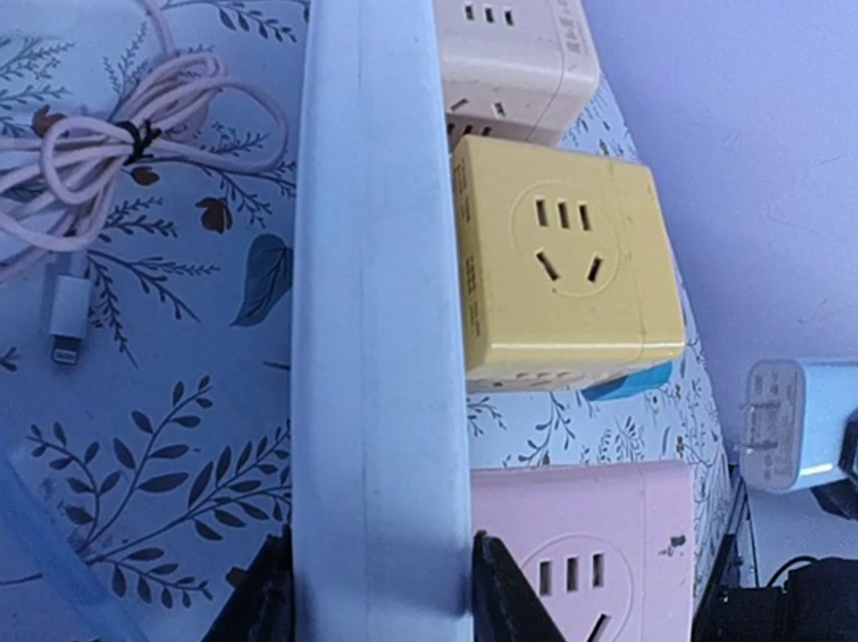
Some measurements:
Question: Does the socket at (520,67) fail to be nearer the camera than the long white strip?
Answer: yes

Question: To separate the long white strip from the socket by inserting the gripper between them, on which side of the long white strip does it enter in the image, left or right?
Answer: right

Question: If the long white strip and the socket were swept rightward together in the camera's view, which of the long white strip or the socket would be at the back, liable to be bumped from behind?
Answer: the long white strip

